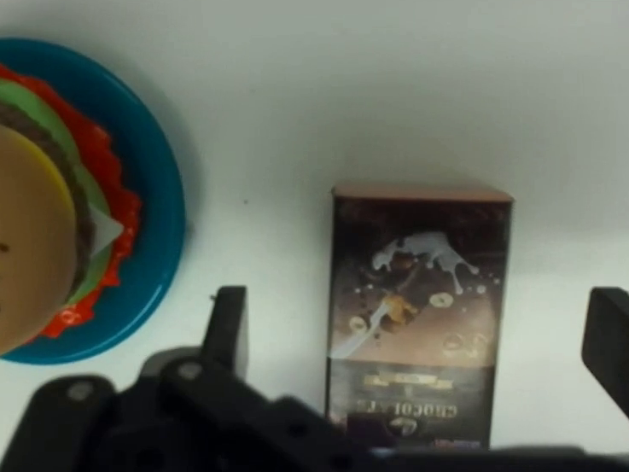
[request] 40 centimetres: is point (206, 263) farther than that from the camera? Write 1 for yes and 0 for no.
[reply] 0
[request] 9.7 centimetres: is point (538, 44) farther than that from the camera? Write 1 for yes and 0 for no.
[reply] 1
[request] 40 centimetres: is the teal dish at (154, 183) farther than that from the camera? Write 1 for yes and 0 for no.
[reply] 0
[request] 27 centimetres: is the brown chocolate box at (414, 261) farther than that from the camera? Write 1 for yes and 0 for no.
[reply] 0
